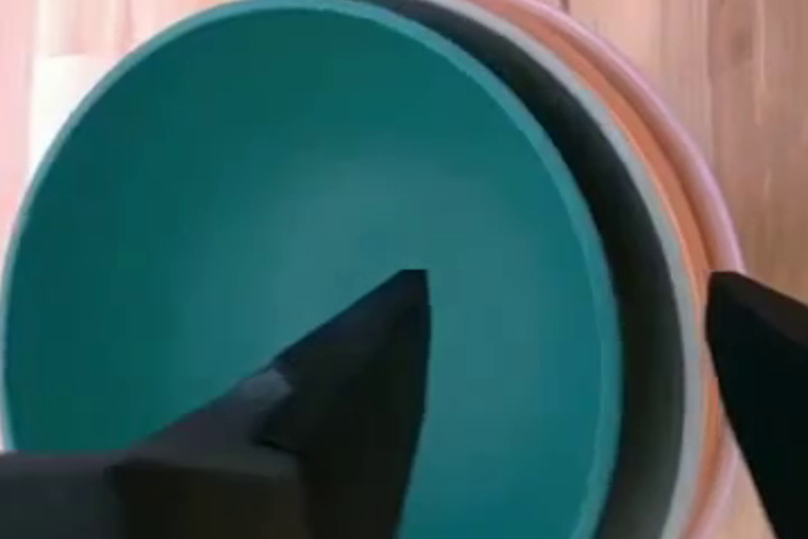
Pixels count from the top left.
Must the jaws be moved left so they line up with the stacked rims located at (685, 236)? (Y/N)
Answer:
N
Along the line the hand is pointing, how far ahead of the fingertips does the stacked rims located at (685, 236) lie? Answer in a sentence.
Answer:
Counting only the direction the gripper points, the stacked rims located at (685, 236) is ahead of the jaw tips by 3.2 centimeters.
